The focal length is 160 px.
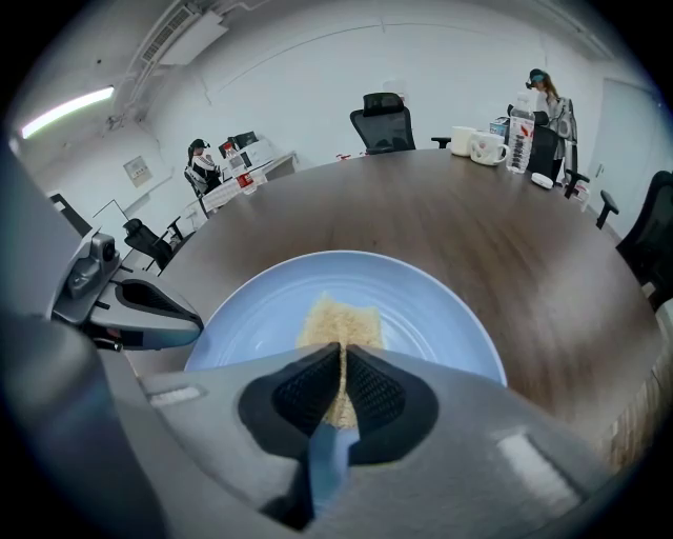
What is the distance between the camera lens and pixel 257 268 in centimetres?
23.6

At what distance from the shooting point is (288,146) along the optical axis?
221.2 centimetres

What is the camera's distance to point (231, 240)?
344 mm

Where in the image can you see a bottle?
(519, 137)

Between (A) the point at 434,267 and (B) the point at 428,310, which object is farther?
(A) the point at 434,267

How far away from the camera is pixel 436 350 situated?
0.098 meters

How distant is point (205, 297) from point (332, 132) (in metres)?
2.757

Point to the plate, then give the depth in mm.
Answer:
(443, 315), 105 mm

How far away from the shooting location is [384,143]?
1184 mm

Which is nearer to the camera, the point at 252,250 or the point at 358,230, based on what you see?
the point at 358,230

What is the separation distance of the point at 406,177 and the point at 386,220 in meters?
0.200

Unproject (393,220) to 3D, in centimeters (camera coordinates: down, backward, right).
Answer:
(-6.8, -23.4, 8.6)

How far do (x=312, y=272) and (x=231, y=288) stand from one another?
0.149 meters

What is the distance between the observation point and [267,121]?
1.947 metres

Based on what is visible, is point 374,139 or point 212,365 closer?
point 212,365

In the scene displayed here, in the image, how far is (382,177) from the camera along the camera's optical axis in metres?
0.372

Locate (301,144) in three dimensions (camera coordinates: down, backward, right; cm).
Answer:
(-192.9, -218.5, -59.0)

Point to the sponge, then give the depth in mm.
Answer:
(340,315), 127 mm

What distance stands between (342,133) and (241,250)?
263.7 centimetres

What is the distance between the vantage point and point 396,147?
47.83 inches
